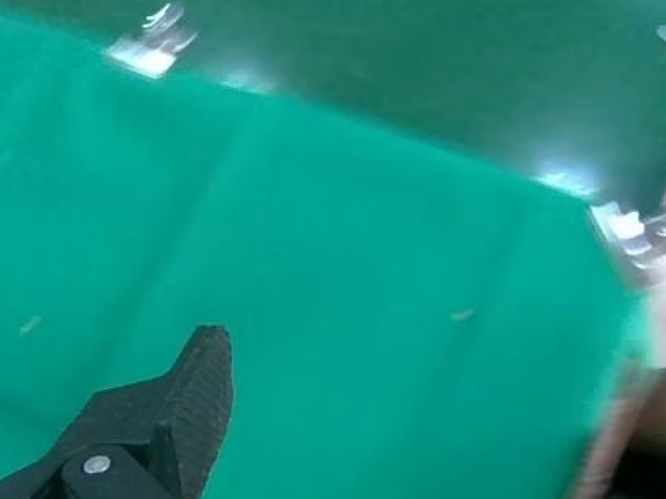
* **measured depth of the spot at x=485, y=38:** 56 centimetres
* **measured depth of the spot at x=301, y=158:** 57 centimetres
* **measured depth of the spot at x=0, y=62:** 69 centimetres
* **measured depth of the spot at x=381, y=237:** 52 centimetres
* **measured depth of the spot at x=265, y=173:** 58 centimetres
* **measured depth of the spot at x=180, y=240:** 59 centimetres
